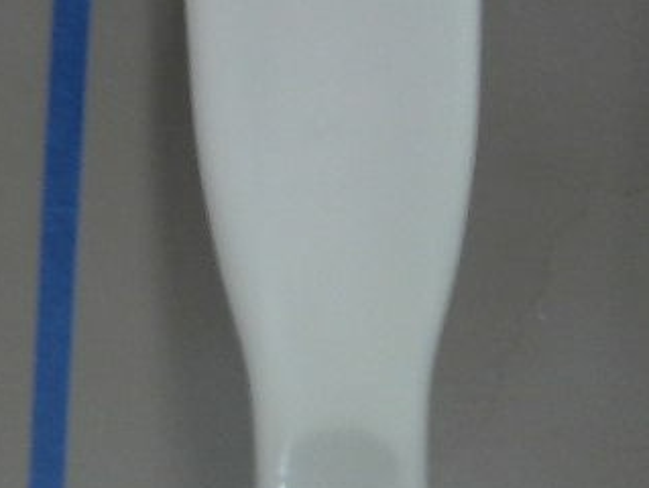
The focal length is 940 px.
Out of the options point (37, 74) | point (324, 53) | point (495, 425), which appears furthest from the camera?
point (495, 425)

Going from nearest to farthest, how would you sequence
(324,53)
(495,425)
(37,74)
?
1. (324,53)
2. (37,74)
3. (495,425)

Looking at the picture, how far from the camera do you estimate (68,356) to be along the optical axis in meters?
0.26

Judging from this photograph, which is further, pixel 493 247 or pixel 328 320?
pixel 493 247

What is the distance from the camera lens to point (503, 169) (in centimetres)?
24.5

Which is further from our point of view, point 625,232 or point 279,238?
point 625,232

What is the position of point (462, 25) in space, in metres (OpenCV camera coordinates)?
(0.017, -0.027, 0.116)

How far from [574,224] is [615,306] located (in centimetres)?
2.4

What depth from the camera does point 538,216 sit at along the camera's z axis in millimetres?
248

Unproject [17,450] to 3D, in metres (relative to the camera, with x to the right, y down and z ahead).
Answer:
(-0.086, 0.058, 0.264)

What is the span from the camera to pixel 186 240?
250mm

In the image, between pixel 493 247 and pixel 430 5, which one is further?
pixel 493 247

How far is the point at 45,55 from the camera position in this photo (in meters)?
0.24

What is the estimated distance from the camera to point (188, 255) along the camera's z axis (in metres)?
0.25

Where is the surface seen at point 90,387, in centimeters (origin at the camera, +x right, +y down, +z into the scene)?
(-6.4, 3.9, 26.0)

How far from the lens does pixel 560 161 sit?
24.5 centimetres

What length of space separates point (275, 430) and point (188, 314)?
0.445ft

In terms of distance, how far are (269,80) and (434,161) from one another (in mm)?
23

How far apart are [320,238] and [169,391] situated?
6.08 inches

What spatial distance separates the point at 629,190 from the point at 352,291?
149 millimetres

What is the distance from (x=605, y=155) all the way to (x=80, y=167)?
13.6 centimetres

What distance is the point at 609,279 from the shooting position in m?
0.25

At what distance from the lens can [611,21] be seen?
0.24 meters
